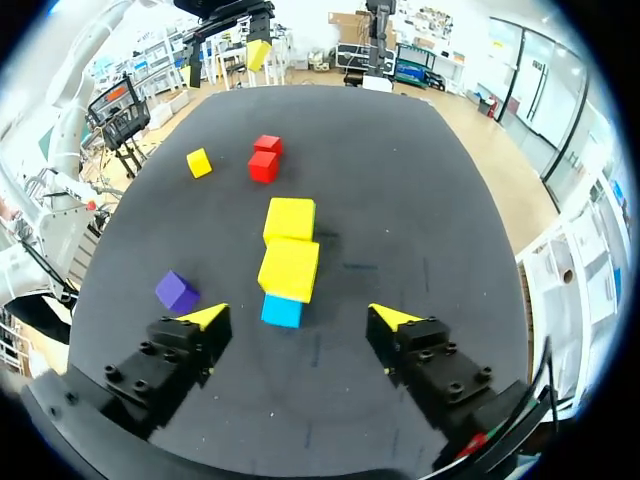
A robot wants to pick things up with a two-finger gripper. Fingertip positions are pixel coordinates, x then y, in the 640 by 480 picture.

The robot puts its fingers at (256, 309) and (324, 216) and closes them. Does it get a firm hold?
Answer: Yes

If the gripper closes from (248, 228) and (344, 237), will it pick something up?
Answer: Yes

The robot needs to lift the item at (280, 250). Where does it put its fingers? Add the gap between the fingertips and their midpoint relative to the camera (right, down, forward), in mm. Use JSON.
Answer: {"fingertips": [[256, 261], [332, 259]], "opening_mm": 56, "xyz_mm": [-9, 20, 151]}

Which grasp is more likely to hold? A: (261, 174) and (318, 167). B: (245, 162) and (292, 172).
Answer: B

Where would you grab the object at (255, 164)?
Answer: [[244, 169], [287, 172]]

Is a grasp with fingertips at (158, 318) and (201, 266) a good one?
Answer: Yes

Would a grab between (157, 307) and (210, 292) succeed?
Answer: Yes

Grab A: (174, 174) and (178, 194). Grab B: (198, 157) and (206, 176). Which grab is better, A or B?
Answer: B

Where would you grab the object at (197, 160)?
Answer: [[186, 173], [215, 160]]

